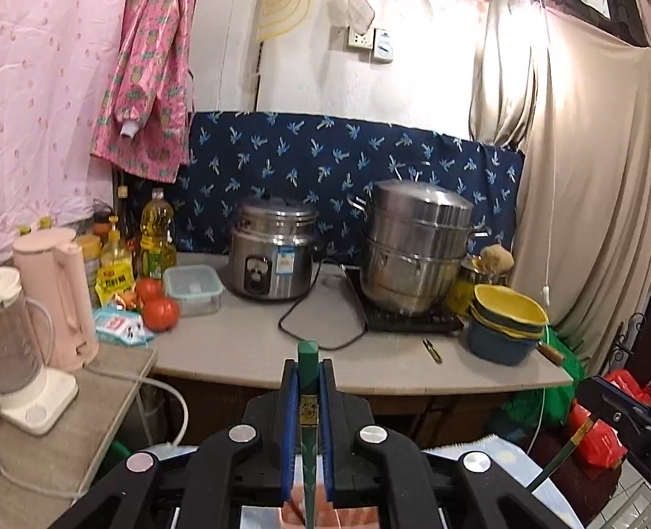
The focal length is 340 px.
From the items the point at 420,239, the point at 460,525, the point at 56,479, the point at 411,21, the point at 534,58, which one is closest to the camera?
the point at 460,525

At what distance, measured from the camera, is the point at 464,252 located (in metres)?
0.847

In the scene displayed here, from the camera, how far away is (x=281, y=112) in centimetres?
99.2

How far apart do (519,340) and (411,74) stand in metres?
0.977

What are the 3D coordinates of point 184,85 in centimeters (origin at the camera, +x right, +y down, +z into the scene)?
(-41.8, -54.9, 84.7)

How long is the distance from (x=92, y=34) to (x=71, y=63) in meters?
0.127

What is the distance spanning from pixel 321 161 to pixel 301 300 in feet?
1.489

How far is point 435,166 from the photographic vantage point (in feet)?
3.577

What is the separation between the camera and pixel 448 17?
987mm

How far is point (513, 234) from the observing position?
1.072 m

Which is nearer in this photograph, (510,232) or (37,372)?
(37,372)

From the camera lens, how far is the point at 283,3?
79.2 centimetres

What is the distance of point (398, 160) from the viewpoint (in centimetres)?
107.5

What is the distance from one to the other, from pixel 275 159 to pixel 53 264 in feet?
2.544

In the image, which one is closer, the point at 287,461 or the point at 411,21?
the point at 287,461

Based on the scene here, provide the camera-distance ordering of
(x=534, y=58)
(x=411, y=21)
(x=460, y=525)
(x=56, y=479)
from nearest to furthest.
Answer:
(x=460, y=525), (x=56, y=479), (x=534, y=58), (x=411, y=21)

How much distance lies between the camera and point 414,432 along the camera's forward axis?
91.2 cm

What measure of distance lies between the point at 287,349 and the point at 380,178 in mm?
660

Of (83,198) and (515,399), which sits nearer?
(83,198)

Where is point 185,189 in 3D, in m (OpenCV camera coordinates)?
(-0.484, -0.267, 1.080)

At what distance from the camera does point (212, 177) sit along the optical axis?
3.491 ft

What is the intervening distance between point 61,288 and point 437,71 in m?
1.336

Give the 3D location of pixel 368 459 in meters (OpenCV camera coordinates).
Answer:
(0.011, 0.046, 0.070)
